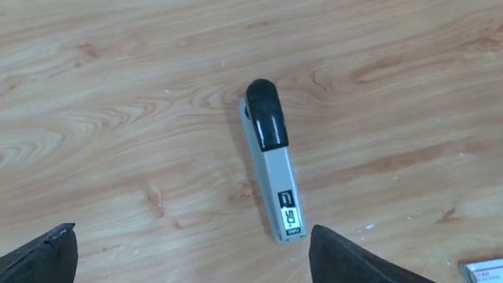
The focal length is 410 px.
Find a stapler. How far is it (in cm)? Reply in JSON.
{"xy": [260, 112], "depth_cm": 35.9}
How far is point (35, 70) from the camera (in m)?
0.446
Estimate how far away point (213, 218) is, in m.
0.407
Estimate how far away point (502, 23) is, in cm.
41.6
